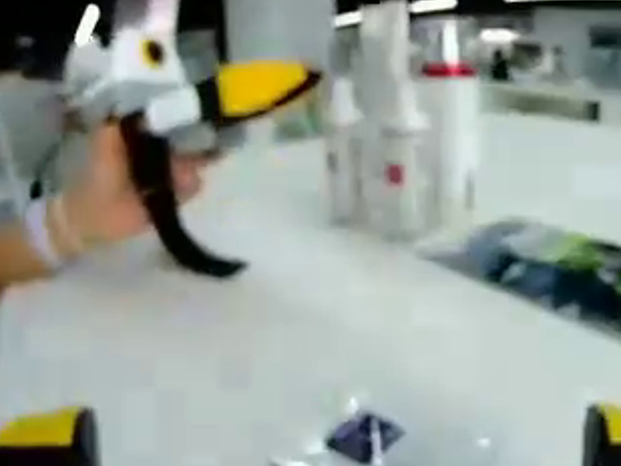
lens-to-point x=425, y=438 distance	14.2 centimetres
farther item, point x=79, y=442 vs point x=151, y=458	point x=151, y=458
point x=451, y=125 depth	30.2 centimetres
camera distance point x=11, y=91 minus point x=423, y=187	89.8 centimetres
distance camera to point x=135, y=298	27.0 centimetres
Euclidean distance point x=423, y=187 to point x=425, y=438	19.9 centimetres
